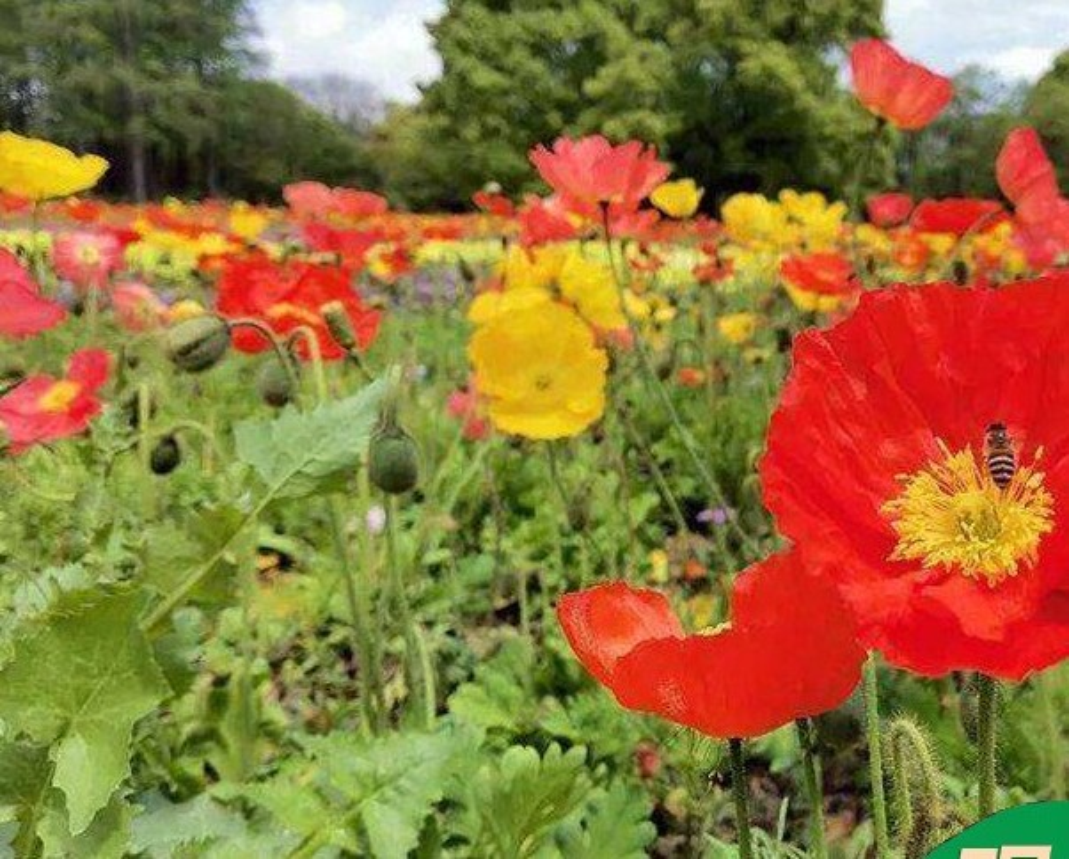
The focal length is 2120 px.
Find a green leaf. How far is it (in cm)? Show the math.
Location: (309, 444)
Edge pixels: (253, 467), (377, 416)
Span in the image = √((377 − 253)² + (467 − 416)²) = 134 px
Physical span ≈ 4.7 cm
Distance = focal length × physical span ÷ span in the image = 2120 × 4.7 ÷ 134 = 74.4 cm
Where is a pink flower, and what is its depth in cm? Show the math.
Location: (599, 173)
Edge pixels: (531, 162), (666, 176)
Span in the image = √((666 − 531)² + (176 − 162)²) = 136 px
Physical span ≈ 6.4 cm
Distance = focal length × physical span ÷ span in the image = 2120 × 6.4 ÷ 136 = 99.8 cm
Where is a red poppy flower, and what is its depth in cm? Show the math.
Location: (728, 662)
Edge pixels: (572, 648), (860, 655)
Span in the image = √((860 − 572)² + (655 − 648)²) = 288 px
Physical span ≈ 7.0 cm
Distance = focal length × physical span ÷ span in the image = 2120 × 7.0 ÷ 288 = 51.5 cm
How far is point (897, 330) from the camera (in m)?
0.53
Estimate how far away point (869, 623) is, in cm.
49.0
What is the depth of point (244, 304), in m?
1.00
